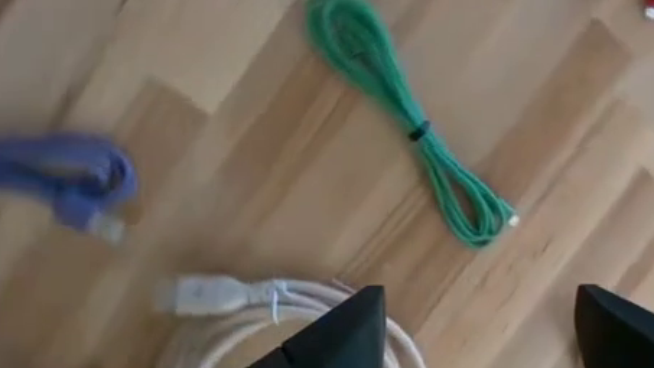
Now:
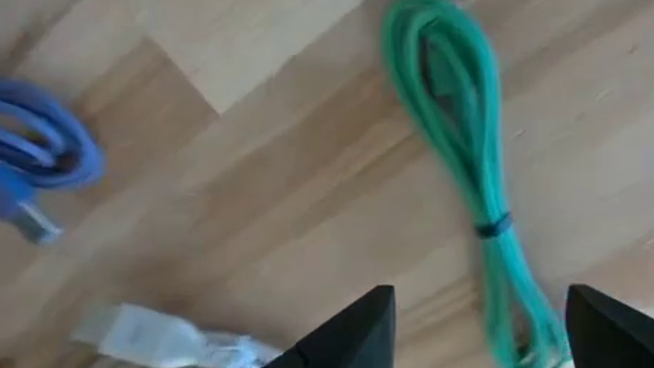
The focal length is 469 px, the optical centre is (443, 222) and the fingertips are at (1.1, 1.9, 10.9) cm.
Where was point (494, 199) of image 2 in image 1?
[414, 112]
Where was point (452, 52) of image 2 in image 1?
[354, 22]
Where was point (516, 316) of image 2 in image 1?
[461, 197]
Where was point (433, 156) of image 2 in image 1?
[365, 98]
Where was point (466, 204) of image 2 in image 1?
[399, 123]
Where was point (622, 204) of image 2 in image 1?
[498, 95]
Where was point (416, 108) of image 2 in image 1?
[345, 68]
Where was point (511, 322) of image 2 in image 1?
[459, 202]
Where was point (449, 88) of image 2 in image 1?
[360, 48]
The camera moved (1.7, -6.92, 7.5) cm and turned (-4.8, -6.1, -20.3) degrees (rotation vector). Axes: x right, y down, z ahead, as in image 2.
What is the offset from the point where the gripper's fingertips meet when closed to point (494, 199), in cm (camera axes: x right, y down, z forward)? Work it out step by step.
In image 1: (414, 112)
Lens distortion: small
Without the rotation = (414, 112) rotated by (4.8, 6.1, 20.3) degrees = (511, 75)
Parallax in y = 75 - 199 = -124 px
Pixels from centre = 75 - 222 = -147 px
Depth = (focal length * move down - pixels from centre * move ahead) / parallax = (469 * (-6.92) - (-147) * 7.5) / (-124) = (-3245.48 - (-1102.5)) / (-124) = -2142.98 / (-124) = 17.3 cm
Right of the camera = (x - centre x) * depth / focal length = (494 - 443) * 17.3 / 469 = 1.9 cm
Down from the camera = (y - centre y) * depth / focal length = (199 - 222) * 17.3 / 469 = -0.8 cm
Offset = (right, down, depth) - fingertips = (1.9, -0.8, 17.3) - (1.1, 1.9, 10.9) = (0.8, -2.7, 6.4) cm
Would closing now pinch that exact spot? no
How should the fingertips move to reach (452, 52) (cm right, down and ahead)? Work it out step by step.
In image 1: (354, 22)
Lens distortion: small
Without the rotation = (354, 22) rotated by (4.8, 6.1, 20.3) degrees = (485, -35)
Parallax in y = -35 - 52 = -87 px
Pixels from centre = -35 - 222 = -257 px
Depth = (focal length * move down - pixels from centre * move ahead) / parallax = (469 * (-6.92) - (-257) * 7.5) / (-87) = (-3245.48 - (-1927.5)) / (-87) = -1317.98 / (-87) = 15.1 cm
Right of the camera = (x - centre x) * depth / focal length = (452 - 443) * 15.1 / 469 = 0.3 cm
Down from the camera = (y - centre y) * depth / focal length = (52 - 222) * 15.1 / 469 = -5.5 cm
Offset = (right, down, depth) - fingertips = (0.3, -5.5, 15.1) - (1.1, 1.9, 10.9) = (-0.8, -7.4, 4.2) cm
Would closing now pinch that exact spot? no
